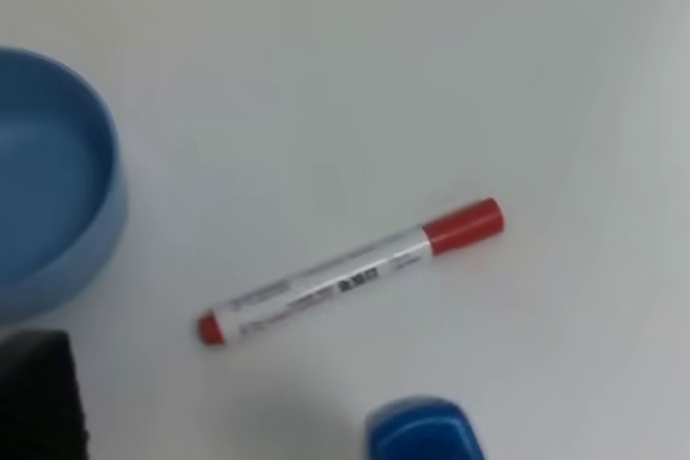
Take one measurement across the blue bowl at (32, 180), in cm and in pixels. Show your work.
True size ≈ 10.8 cm
Opposite edges: (33, 54), (33, 313)
Apparent size = 313 - 54 = 259 px
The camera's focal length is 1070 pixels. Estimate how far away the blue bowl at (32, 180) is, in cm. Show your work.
Distance = focal length × true size / apparent size = 1070 × 10.8 / 259 = 44.6 cm
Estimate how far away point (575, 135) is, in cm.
52.9
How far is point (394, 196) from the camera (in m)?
0.499
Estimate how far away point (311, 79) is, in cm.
52.3
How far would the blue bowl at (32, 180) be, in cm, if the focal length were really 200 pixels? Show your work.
Distance = focal length × true size / apparent size = 200 × 10.8 / 259 = 8.3 cm
